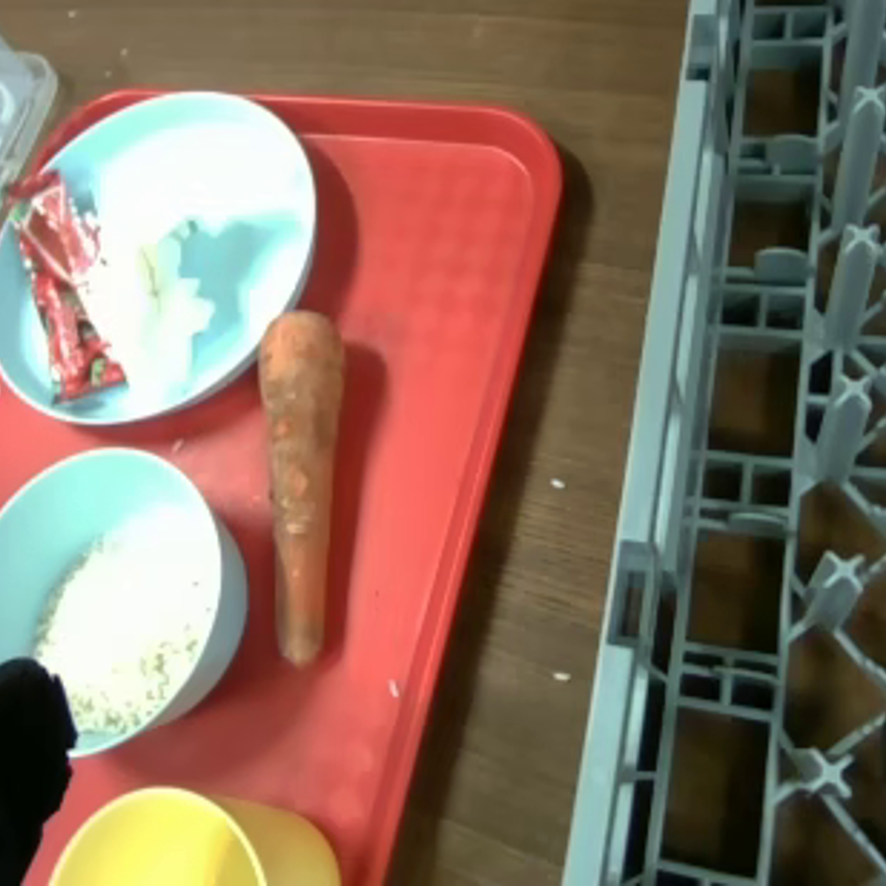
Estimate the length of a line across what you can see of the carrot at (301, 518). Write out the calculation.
Real size: about 14.2 cm
Edges: (301, 313), (301, 663)
Apparent size = 663 - 313 = 350 px
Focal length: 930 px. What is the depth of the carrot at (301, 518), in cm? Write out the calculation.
Distance = focal length * real size / apparent size = 930 * 14.2 / 350 = 37.7 cm
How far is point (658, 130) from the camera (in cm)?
43.1
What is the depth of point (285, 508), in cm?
37.6
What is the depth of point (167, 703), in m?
0.341
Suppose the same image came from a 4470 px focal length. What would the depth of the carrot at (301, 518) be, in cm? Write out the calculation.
Distance = focal length * real size / apparent size = 4470 * 14.2 / 350 = 181.4 cm
